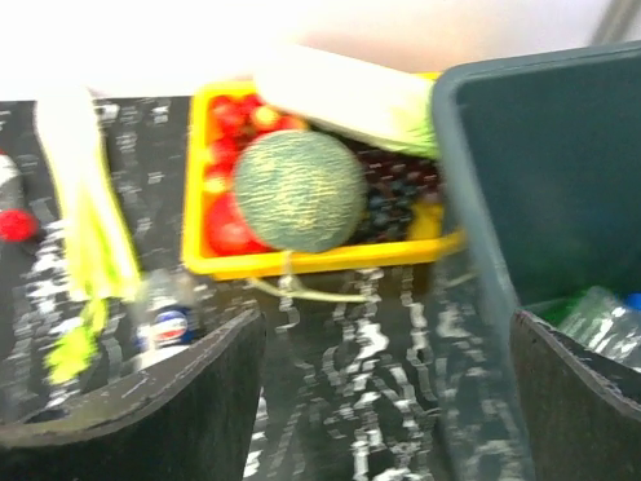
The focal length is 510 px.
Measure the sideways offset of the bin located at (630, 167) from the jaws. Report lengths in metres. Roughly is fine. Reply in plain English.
Seen from the wrist camera, the bin located at (630, 167) is offset from the fingertips by 0.17 metres right.
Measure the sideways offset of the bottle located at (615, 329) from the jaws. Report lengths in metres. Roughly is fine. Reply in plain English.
Seen from the wrist camera, the bottle located at (615, 329) is offset from the fingertips by 0.21 metres right.
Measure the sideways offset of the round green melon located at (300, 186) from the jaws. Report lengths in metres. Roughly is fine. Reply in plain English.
Seen from the wrist camera, the round green melon located at (300, 186) is offset from the fingertips by 0.08 metres left.
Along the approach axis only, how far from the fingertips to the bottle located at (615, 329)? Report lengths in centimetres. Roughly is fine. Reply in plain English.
The approach-axis offset between the TCP and the bottle located at (615, 329) is 17 centimetres.
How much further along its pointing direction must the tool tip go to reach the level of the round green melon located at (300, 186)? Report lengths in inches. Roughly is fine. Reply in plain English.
Along where the gripper points, the separation between its tips and the round green melon located at (300, 186) is 9 inches.
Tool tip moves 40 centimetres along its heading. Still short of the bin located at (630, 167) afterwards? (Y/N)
N
